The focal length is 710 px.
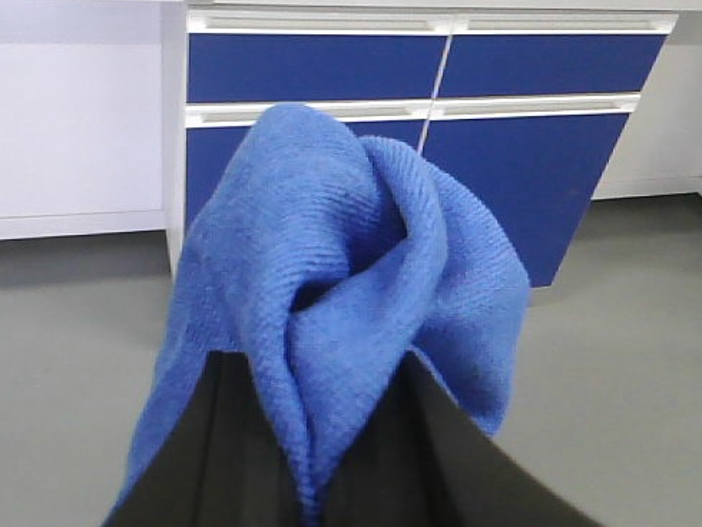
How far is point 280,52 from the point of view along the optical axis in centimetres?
101.3

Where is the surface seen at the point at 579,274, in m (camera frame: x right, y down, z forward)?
(0.557, 0.023, 1.781)

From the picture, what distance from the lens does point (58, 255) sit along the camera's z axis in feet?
5.014

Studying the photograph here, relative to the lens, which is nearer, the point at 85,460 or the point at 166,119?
the point at 85,460

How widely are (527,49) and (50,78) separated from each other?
86.3cm

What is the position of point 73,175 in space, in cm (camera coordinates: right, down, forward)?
(-58.1, -18.5, 145.0)

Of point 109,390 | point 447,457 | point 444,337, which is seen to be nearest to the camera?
point 447,457

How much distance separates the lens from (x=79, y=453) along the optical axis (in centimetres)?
118.4

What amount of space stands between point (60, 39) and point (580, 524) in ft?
4.485

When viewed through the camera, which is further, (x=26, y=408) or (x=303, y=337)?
(x=26, y=408)

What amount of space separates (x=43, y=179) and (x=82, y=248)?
19.0cm

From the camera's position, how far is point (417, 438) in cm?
9.6

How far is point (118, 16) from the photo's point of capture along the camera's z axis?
1.247 metres

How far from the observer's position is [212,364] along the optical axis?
11.0 cm

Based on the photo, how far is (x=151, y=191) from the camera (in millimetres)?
1531

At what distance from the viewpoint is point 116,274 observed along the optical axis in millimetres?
1516

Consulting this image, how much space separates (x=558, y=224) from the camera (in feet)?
4.819

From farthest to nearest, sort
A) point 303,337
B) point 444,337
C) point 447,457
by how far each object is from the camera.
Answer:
point 444,337 > point 303,337 > point 447,457

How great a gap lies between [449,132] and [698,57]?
93.2 cm

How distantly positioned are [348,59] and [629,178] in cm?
124.1

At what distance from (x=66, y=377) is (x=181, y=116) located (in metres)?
0.554

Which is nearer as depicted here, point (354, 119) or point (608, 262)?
point (354, 119)

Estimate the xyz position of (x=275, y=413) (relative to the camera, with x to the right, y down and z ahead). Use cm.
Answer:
(-1.0, 2.0, 9.7)
